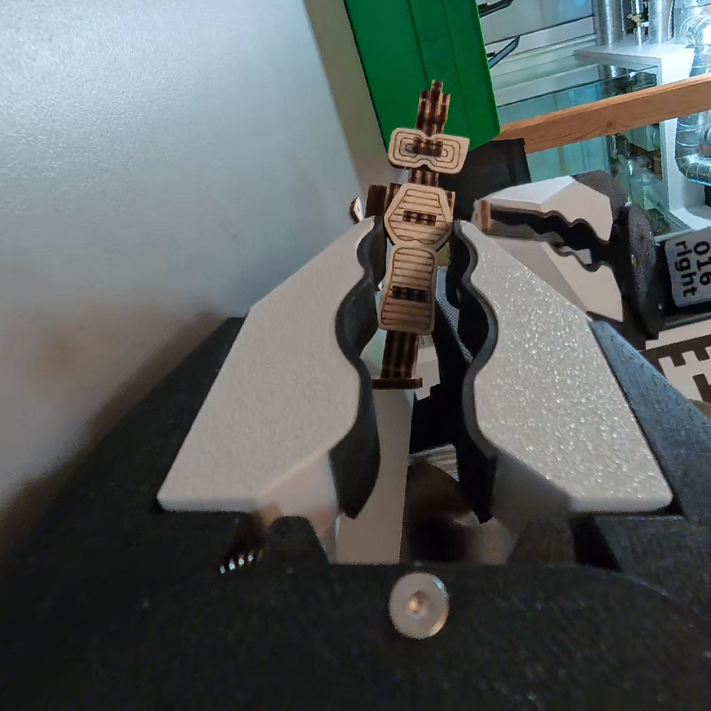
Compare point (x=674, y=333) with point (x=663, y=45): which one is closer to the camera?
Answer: Point (x=674, y=333)
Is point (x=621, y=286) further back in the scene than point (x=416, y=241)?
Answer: Yep
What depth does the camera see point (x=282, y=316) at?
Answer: Around 3.9 inches
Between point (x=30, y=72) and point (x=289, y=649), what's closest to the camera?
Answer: Point (x=289, y=649)
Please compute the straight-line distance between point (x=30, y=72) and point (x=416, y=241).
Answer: Around 3.5 inches
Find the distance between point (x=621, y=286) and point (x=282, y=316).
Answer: Around 7.9 inches
